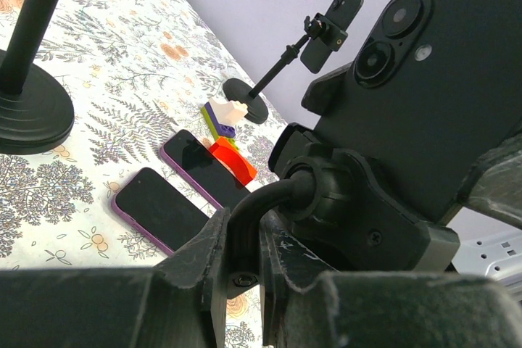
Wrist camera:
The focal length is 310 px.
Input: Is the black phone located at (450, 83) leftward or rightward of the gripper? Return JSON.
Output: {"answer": "right"}
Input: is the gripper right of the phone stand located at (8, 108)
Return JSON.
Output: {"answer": true}
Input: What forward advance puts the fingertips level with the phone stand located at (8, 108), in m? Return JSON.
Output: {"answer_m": 0.126}
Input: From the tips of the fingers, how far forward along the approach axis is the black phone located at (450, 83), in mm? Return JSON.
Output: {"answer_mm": 5}
